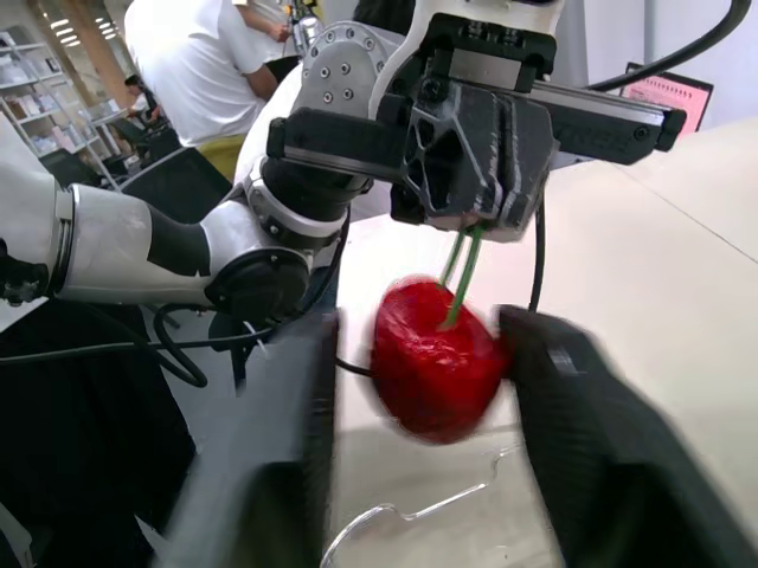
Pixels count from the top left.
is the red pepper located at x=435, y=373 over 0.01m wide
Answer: yes
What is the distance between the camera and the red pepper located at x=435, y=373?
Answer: 0.083m from the camera.
